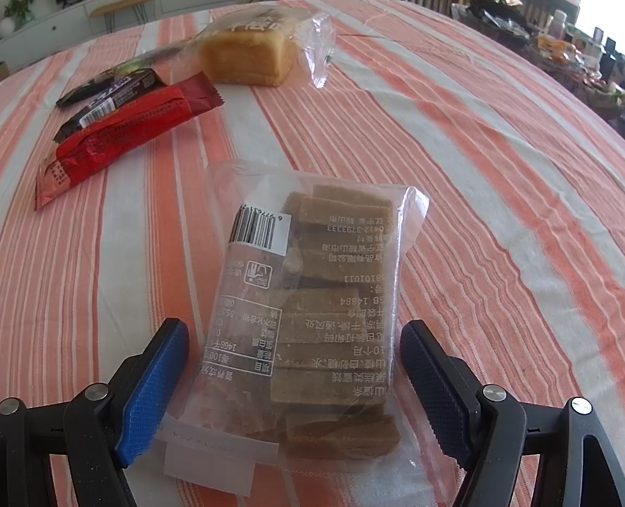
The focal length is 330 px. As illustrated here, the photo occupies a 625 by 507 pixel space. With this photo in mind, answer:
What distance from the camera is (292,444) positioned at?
0.091 metres

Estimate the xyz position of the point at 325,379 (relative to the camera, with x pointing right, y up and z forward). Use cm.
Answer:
(0.4, -3.7, 9.4)

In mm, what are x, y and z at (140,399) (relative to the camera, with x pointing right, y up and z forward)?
(-42, -37, 69)

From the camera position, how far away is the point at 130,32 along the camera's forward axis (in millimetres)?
366

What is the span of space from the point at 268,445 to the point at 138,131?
0.568 feet

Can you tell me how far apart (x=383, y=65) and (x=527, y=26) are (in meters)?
0.654

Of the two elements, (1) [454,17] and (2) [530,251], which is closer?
(2) [530,251]

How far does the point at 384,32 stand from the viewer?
1.115ft

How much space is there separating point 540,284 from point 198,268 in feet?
0.532

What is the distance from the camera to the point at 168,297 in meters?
0.128

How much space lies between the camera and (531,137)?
217mm

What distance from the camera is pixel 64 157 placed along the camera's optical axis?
148mm

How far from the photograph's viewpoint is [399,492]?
8.8 cm

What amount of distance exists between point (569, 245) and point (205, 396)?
19.8 centimetres

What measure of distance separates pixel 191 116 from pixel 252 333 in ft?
0.449

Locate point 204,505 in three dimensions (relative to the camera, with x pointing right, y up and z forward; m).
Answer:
(-0.033, -0.083, 0.082)

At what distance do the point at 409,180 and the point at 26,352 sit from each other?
0.212m

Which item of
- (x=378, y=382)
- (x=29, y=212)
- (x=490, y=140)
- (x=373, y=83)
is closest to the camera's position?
(x=378, y=382)

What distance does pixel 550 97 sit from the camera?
278 mm

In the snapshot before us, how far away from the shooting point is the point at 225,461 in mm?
89

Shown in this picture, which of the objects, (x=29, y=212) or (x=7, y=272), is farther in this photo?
(x=29, y=212)

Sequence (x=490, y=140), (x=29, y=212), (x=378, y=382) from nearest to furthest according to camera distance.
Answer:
(x=378, y=382), (x=29, y=212), (x=490, y=140)

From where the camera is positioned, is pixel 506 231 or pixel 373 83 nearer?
pixel 506 231
